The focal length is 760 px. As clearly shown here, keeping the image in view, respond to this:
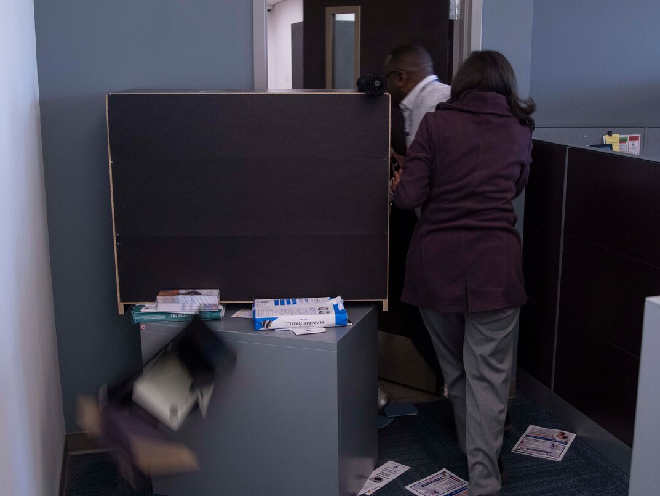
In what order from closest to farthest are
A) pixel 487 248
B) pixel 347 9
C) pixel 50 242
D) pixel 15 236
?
1. pixel 15 236
2. pixel 487 248
3. pixel 50 242
4. pixel 347 9

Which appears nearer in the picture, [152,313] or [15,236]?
[15,236]

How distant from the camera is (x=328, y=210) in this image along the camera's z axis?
2.38m

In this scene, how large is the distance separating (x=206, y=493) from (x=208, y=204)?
93 cm

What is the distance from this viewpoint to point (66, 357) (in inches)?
110

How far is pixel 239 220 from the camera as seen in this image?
2.38 metres

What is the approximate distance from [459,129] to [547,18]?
2.00 meters

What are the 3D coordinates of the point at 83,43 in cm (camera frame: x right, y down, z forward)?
(-82, -68, 258)

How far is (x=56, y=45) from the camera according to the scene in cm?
256

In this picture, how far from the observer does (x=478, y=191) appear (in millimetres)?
2221

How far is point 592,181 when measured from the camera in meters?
2.72

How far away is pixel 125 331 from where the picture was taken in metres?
2.83

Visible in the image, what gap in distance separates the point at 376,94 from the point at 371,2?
1270 millimetres

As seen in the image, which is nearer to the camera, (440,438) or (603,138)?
(440,438)

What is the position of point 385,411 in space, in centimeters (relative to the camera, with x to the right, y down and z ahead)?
(23, 67, 311)

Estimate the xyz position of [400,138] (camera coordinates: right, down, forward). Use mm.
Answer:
(277, -429, 2964)

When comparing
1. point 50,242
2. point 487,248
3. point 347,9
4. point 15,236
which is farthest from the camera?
point 347,9

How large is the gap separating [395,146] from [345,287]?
774 millimetres

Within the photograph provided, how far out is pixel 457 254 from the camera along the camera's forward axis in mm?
2275

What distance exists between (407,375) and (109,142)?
162 centimetres

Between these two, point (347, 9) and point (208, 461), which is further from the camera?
point (347, 9)

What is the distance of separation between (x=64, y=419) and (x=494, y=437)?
1549 mm

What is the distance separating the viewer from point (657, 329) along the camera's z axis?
1.08 m
